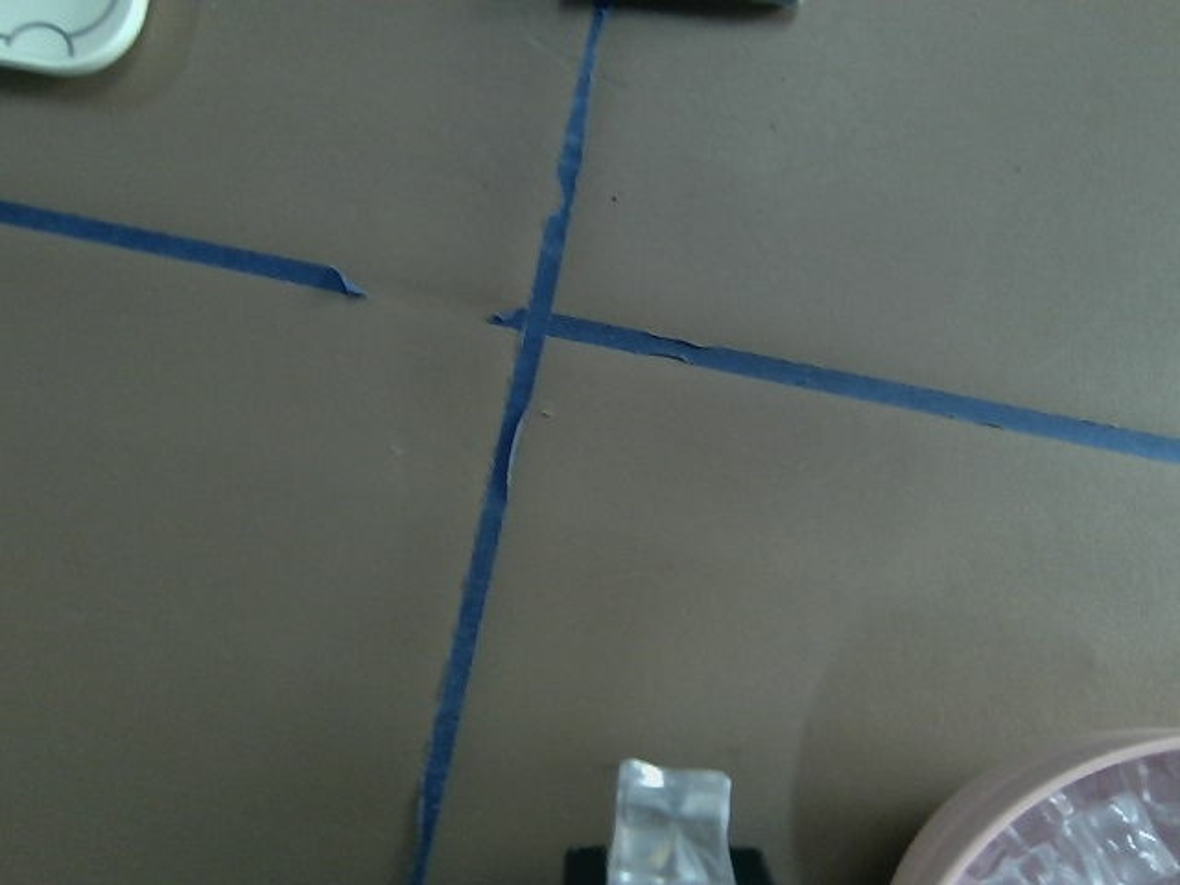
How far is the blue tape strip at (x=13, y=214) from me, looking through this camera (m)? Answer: 0.370
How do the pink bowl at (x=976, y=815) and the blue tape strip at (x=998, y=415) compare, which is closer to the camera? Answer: pink bowl
